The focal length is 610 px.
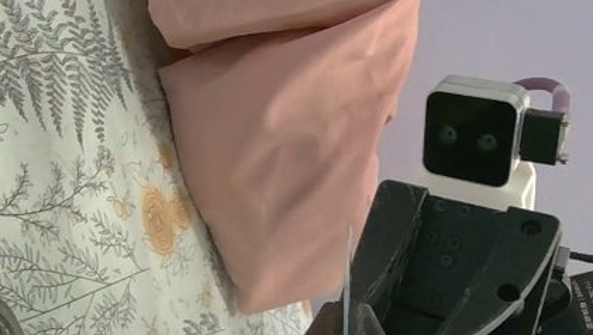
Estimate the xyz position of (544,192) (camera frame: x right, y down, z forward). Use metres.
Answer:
(0.320, 0.031, 0.755)

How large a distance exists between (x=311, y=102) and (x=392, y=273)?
20.6 centimetres

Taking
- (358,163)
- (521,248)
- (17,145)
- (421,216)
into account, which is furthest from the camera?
(358,163)

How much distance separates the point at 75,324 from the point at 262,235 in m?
0.179

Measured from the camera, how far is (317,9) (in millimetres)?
390

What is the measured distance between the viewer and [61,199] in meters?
0.305

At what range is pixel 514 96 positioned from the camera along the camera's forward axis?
254mm

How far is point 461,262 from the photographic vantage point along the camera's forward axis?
0.780 feet

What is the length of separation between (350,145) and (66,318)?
0.231 meters

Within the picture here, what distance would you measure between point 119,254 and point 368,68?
0.700 ft

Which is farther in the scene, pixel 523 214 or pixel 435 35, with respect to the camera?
pixel 435 35

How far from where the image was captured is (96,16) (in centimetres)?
38.8

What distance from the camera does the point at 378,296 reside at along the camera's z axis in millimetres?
217

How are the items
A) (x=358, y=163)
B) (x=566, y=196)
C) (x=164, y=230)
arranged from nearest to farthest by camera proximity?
1. (x=164, y=230)
2. (x=358, y=163)
3. (x=566, y=196)

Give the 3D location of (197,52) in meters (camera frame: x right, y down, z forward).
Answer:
(-0.067, -0.079, 0.443)

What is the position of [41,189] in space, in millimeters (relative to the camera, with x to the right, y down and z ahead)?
(-117, 11, 292)

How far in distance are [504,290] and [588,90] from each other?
625 millimetres

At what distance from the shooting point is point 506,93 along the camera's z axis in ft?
0.846

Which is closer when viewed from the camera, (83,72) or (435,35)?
(83,72)

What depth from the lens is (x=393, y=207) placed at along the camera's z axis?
0.815 feet

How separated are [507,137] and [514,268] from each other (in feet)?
0.214

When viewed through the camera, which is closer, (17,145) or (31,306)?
(31,306)

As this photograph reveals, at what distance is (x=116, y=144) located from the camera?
0.372 meters
